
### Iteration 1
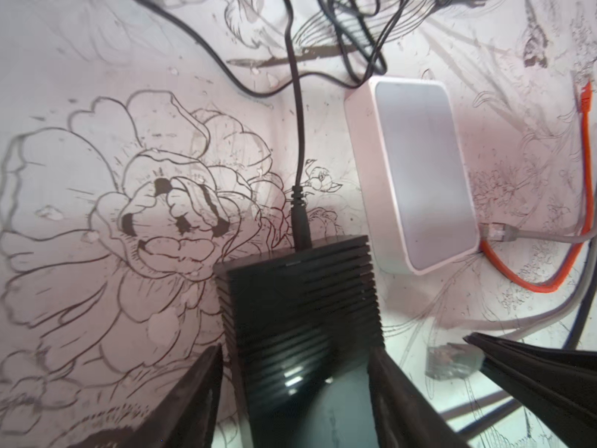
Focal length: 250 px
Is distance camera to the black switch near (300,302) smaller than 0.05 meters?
no

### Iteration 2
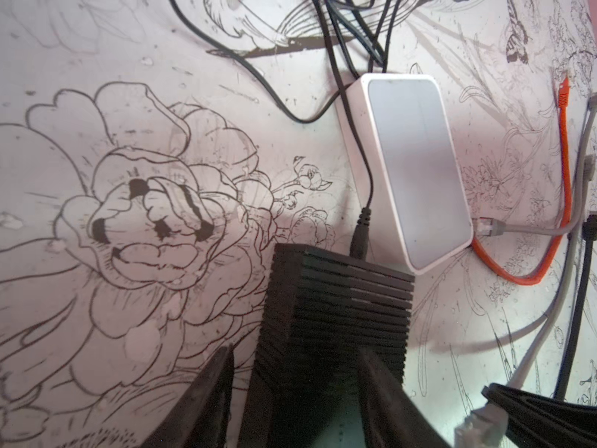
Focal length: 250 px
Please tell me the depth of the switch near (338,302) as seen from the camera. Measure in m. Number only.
0.101
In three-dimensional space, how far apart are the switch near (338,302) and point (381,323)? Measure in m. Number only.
0.025
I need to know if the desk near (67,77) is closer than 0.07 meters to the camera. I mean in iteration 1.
no
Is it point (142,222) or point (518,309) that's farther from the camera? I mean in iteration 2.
point (518,309)
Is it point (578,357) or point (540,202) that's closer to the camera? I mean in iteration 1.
point (578,357)
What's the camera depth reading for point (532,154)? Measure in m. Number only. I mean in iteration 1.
0.254
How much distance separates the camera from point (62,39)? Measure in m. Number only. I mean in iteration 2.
0.087
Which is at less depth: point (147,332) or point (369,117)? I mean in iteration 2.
point (147,332)
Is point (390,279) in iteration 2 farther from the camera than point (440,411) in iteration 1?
no
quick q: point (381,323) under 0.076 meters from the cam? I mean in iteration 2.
no
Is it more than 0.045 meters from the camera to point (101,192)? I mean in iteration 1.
yes
